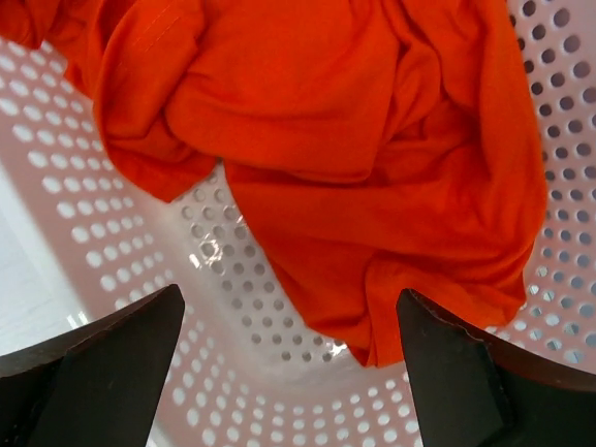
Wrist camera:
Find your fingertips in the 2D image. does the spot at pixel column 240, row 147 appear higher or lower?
higher
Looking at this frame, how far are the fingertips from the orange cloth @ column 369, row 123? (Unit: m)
0.102 metres
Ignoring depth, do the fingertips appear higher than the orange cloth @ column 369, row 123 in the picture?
no
